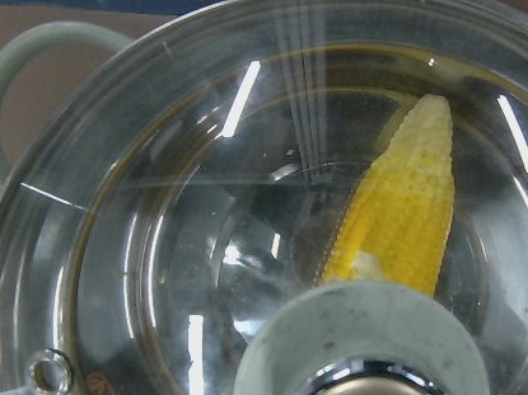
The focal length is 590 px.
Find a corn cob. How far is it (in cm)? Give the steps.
Pixel: (393, 230)
Opposite edges: (359, 184), (453, 206)
Apparent span = sqrt((453 - 359)**2 + (206 - 184)**2) = 97 px
True span ~ 4.0 cm
Distance = focal length * true span / apparent span = 590 * 4.0 / 97 = 24.3 cm
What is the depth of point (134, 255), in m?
0.230
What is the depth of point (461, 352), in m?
0.167
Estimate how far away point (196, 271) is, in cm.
24.9
